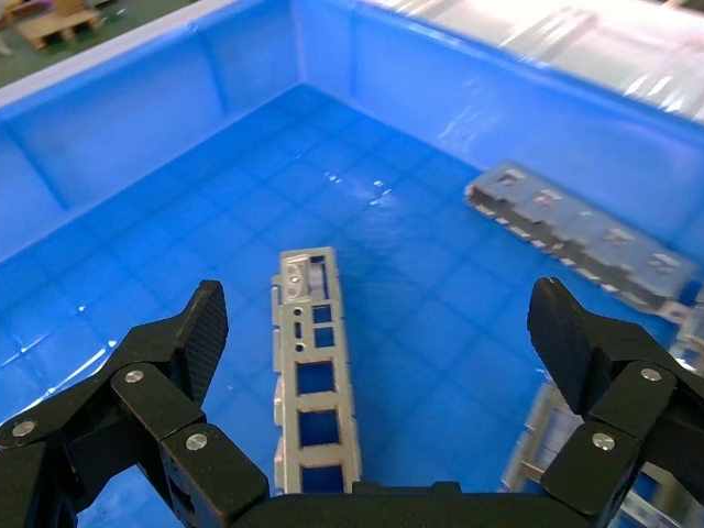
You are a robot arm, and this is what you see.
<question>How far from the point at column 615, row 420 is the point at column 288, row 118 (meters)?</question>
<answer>They're about 0.320 meters apart.</answer>
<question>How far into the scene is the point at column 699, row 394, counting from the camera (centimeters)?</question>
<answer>10.1 centimeters from the camera.</answer>
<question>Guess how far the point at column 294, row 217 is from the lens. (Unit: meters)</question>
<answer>Roughly 0.297 meters.</answer>
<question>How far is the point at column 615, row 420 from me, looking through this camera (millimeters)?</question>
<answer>Around 89 millimeters.</answer>
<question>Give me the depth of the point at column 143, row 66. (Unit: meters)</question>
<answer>Somewhere near 0.280 meters.</answer>
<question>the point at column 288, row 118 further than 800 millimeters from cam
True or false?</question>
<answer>false</answer>
